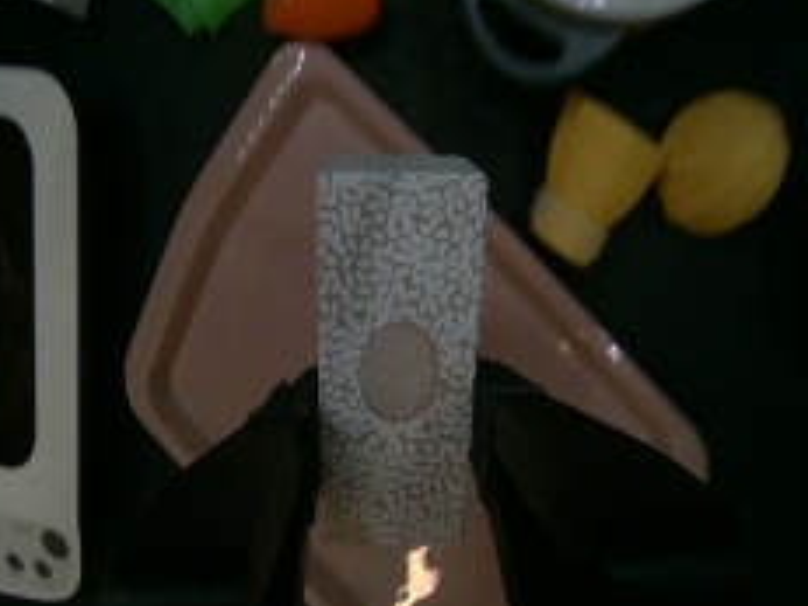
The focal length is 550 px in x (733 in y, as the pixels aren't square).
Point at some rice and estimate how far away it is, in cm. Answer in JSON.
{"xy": [390, 348], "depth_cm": 12.3}
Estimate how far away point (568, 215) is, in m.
0.202
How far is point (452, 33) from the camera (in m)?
0.224
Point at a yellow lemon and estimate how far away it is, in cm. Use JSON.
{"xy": [725, 159], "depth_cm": 19.0}
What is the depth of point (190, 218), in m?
0.226
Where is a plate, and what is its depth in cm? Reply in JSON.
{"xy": [281, 278], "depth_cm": 24.5}
